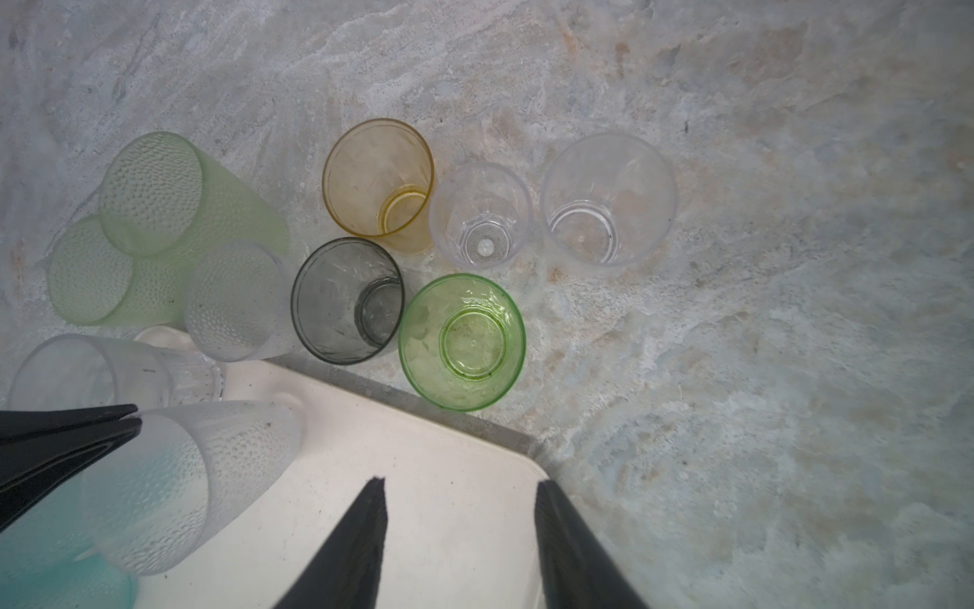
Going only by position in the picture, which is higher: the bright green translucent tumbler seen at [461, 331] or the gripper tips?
the bright green translucent tumbler seen at [461, 331]

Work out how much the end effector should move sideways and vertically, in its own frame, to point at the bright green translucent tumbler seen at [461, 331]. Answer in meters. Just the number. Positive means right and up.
0.002, -0.053

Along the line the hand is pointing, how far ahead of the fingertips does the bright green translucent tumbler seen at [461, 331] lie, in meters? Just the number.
0.172

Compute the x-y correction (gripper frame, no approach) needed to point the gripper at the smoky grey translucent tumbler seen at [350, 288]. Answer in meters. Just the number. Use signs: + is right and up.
-0.084, -0.022

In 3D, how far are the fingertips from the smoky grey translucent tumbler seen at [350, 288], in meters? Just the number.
0.202

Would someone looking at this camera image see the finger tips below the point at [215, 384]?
yes

